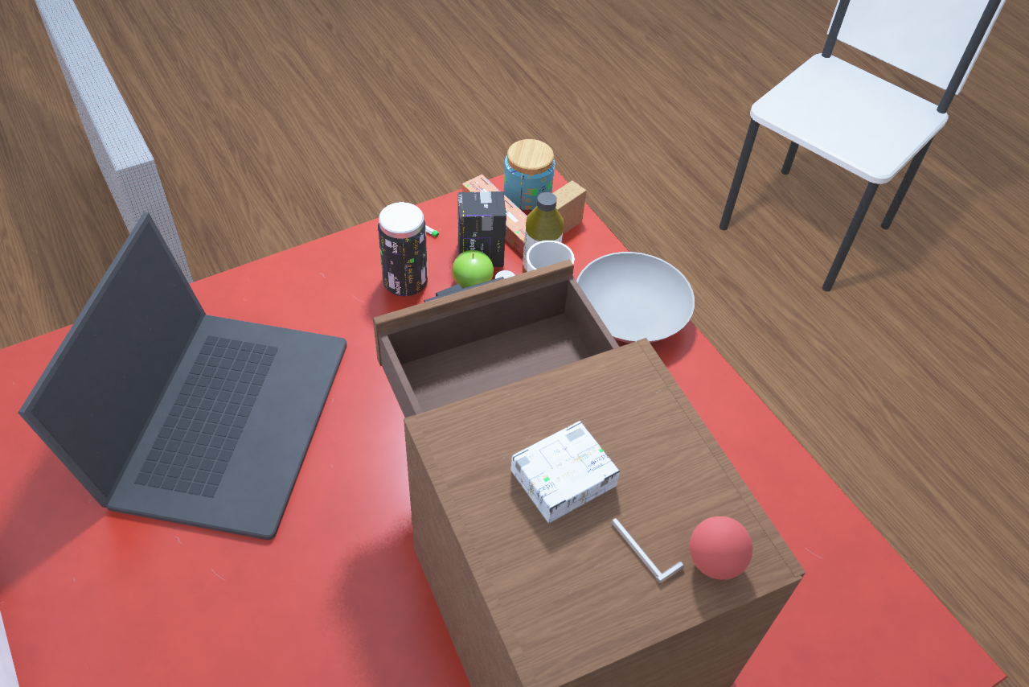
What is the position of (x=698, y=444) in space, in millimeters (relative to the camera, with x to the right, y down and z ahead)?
(197, 107, 994)

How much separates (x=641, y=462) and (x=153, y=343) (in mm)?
740

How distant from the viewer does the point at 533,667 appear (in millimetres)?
836

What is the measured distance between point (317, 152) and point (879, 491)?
204.6 cm

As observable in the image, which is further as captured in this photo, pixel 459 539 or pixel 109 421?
pixel 109 421

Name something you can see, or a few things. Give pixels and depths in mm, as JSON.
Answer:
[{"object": "bowl", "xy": [637, 295], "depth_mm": 1530}, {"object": "hex key", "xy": [644, 556], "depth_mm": 902}]

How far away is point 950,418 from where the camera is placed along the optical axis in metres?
2.571

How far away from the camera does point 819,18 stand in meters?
3.814

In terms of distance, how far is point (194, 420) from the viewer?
4.358 ft

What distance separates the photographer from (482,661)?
0.988 m

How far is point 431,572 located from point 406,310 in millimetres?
324

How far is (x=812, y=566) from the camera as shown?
1.243 meters

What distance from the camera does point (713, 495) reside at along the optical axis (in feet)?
3.134

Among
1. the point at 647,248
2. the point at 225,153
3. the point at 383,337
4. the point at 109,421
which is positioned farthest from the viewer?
the point at 225,153

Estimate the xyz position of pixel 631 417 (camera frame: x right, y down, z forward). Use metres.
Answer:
(0.127, 0.080, 1.012)

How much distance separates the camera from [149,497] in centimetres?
124.8

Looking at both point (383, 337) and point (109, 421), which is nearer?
point (383, 337)

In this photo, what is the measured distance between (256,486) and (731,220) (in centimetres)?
214.0
